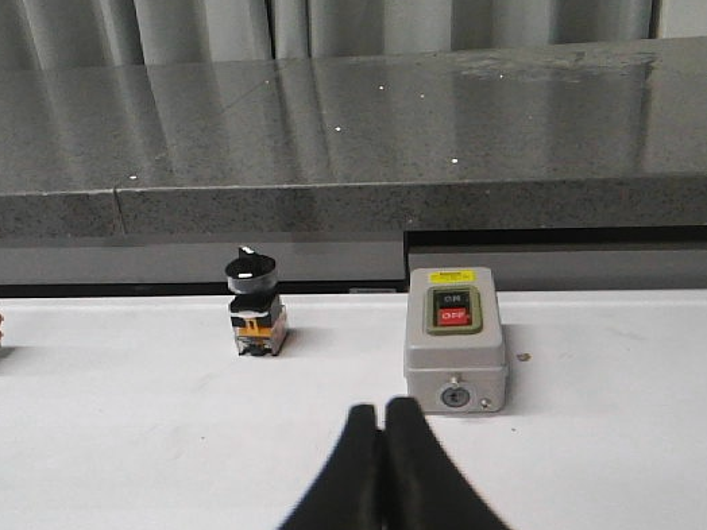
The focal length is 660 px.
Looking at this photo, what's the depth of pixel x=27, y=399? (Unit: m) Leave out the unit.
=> 0.447
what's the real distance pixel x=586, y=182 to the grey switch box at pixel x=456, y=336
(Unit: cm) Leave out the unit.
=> 16.9
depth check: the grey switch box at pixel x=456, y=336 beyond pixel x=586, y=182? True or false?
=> false
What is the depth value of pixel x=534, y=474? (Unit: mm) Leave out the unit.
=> 347
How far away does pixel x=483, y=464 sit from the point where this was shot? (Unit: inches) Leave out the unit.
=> 14.1
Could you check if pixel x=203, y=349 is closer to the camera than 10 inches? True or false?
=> false
